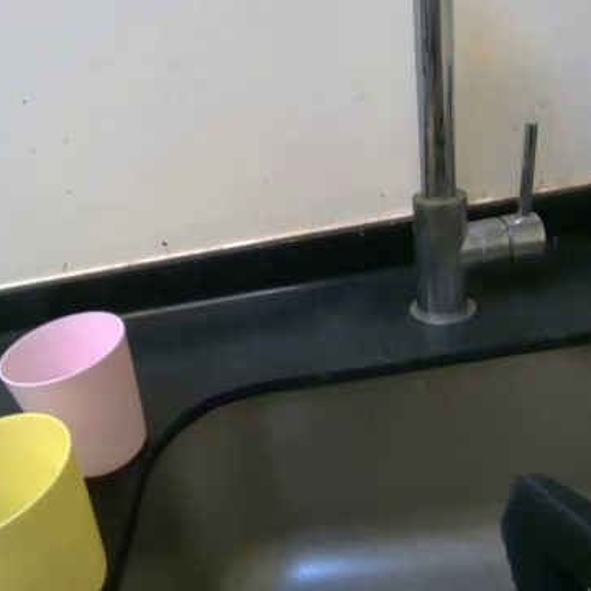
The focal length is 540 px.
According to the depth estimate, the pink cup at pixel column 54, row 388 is 29 centimeters from the camera.
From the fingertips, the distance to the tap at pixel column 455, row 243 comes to 33 centimeters.
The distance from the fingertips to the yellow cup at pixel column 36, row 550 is 15 centimeters.
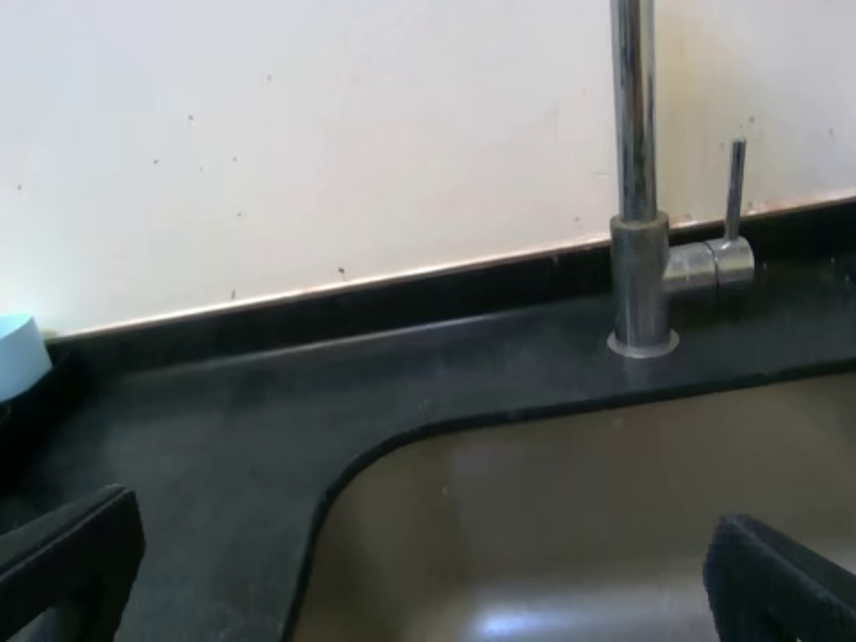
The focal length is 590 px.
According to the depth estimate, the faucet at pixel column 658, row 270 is 38 centimeters from the camera.
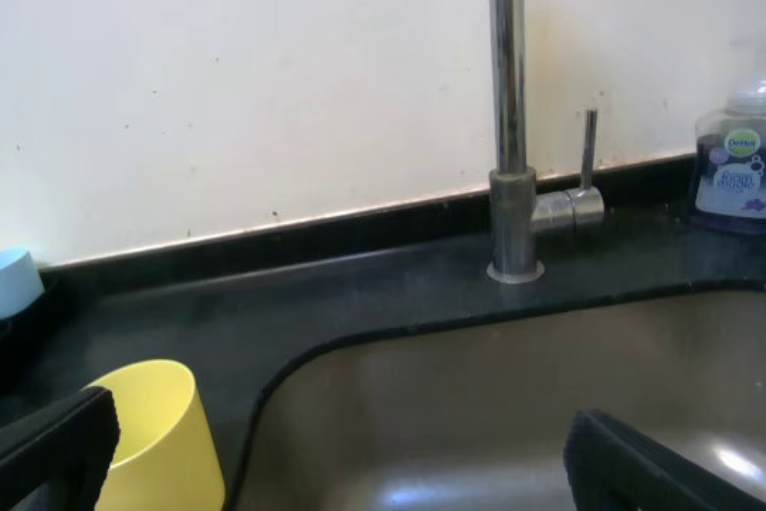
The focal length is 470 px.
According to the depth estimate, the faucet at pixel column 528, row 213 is 38 centimeters from the camera.
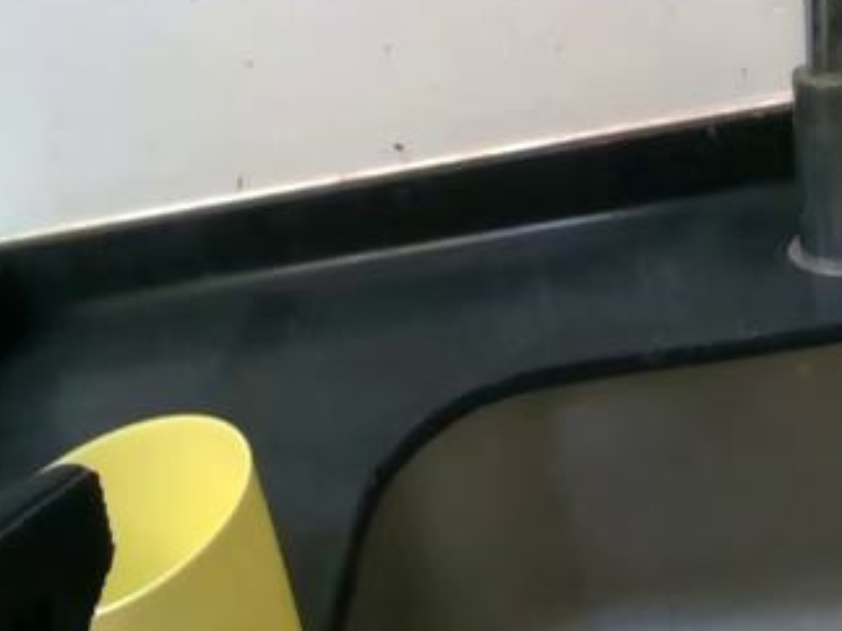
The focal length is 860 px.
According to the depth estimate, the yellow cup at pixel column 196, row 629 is 21 centimeters from the camera.
